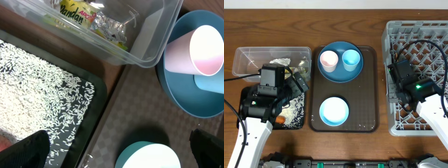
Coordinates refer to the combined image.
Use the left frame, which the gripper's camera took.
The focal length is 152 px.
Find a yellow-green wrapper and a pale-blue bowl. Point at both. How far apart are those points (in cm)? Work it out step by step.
Yellow-green wrapper: at (78, 16), depth ≈ 23.4 cm
Pale-blue bowl: at (149, 157), depth ≈ 24.4 cm
Gap across the image ≈ 25.1 cm
Depth gap = 24.4 - 23.4 = 1.0 cm
Total distance = √(gap across the image² + depth gap²) = √(25.1² + 1.0²) = 25.1 cm
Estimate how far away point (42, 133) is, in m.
0.09
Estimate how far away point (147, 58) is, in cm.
19.9
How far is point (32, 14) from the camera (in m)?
0.21
